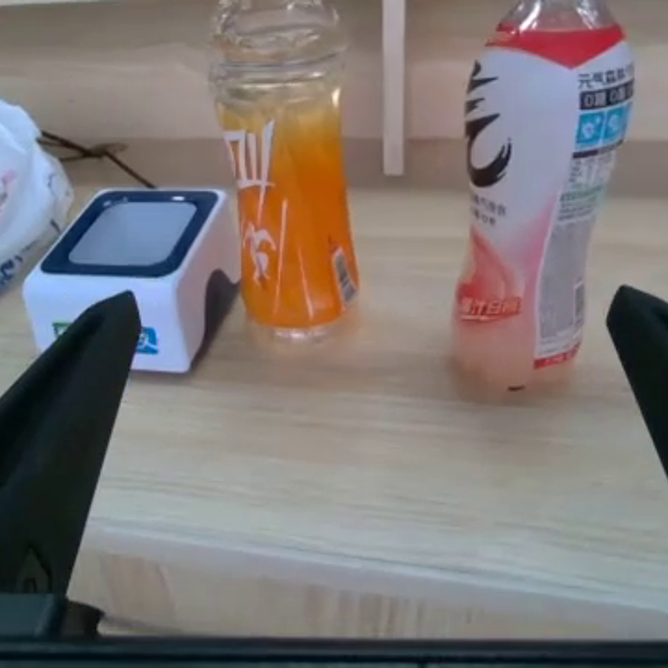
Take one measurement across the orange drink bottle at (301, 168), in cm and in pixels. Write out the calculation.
Real span: about 5.5 cm
Endpoints: (234, 172), (343, 166)
Span in the image = sqrt((343 - 234)^2 + (172 - 166)^2) = 109 px
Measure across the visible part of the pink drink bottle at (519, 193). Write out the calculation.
Real span: about 5.5 cm
Endpoints: (469, 191), (603, 198)
Span in the image = sqrt((603 - 469)^2 + (198 - 191)^2) = 134 px
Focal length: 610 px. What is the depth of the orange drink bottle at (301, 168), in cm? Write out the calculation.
Depth = focal length * real span / span in the image = 610 * 5.5 / 109 = 30.8 cm
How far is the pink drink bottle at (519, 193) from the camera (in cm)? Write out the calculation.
Depth = focal length * real span / span in the image = 610 * 5.5 / 134 = 25.0 cm
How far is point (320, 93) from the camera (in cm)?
27.6
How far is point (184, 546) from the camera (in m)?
0.272
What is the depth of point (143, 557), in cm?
27.3
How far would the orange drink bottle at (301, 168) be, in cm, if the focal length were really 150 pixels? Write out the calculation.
Depth = focal length * real span / span in the image = 150 * 5.5 / 109 = 7.6 cm
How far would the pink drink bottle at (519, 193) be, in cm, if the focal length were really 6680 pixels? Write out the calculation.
Depth = focal length * real span / span in the image = 6680 * 5.5 / 134 = 274.2 cm
